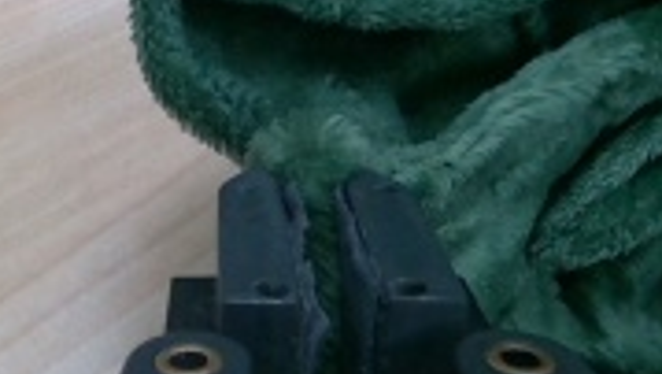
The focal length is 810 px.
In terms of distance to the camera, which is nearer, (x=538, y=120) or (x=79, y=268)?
(x=538, y=120)

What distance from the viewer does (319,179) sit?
0.101m

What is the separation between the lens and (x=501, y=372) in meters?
0.071

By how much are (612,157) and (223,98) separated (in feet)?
0.239

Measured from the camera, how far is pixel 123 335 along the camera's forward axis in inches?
7.52

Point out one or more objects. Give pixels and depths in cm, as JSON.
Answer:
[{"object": "green plush", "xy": [478, 116], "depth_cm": 11.9}]

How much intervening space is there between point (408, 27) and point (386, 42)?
11 mm

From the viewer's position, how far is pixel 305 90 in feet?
0.408

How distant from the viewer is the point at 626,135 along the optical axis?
15.2 cm

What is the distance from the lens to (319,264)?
3.75 inches

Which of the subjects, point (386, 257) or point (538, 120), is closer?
point (386, 257)

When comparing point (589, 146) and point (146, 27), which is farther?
point (589, 146)

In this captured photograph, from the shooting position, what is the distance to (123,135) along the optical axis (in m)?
0.221

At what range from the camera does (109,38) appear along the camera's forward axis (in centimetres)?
23.7

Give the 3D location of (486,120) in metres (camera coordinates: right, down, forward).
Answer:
(0.022, -0.009, 0.118)

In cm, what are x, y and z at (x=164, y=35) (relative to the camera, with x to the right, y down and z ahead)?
(-2.4, -2.2, 11.2)

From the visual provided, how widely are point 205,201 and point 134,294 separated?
33 mm
